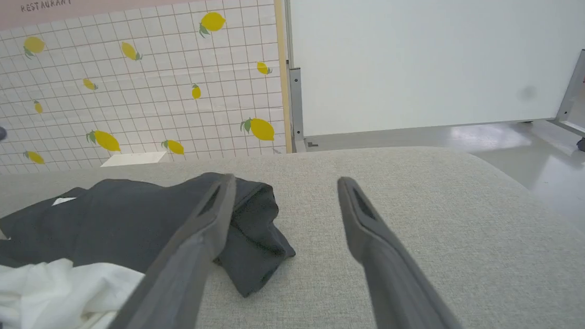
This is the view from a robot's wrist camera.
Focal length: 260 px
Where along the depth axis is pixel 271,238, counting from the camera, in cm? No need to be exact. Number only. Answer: 22
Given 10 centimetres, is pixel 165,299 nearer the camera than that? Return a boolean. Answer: True
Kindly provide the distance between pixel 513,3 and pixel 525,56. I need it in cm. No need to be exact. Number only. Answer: 22
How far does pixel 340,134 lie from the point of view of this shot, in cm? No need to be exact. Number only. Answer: 116
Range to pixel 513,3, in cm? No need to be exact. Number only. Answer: 91
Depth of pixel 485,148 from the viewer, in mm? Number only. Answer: 1119
